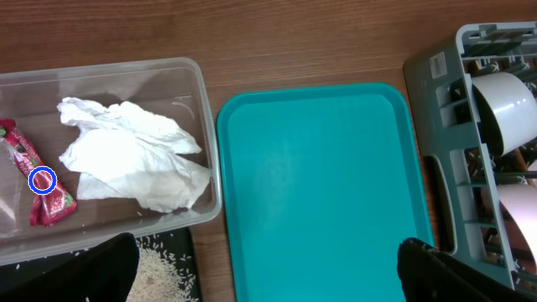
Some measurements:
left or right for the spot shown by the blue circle Left
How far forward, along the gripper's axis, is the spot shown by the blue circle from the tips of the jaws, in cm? Approx. 20.8cm
